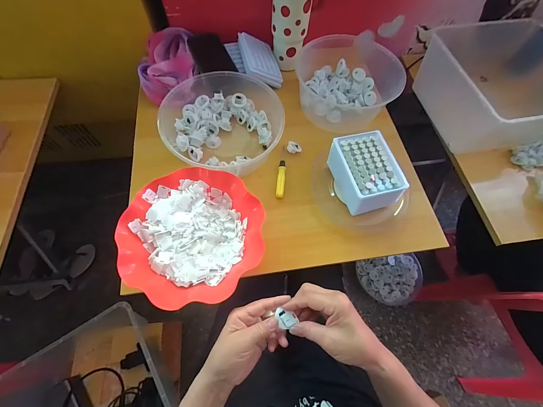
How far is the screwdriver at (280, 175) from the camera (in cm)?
50.1
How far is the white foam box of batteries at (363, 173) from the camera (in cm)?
47.0
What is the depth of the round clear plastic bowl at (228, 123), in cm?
51.9
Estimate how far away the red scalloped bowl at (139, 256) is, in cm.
41.3
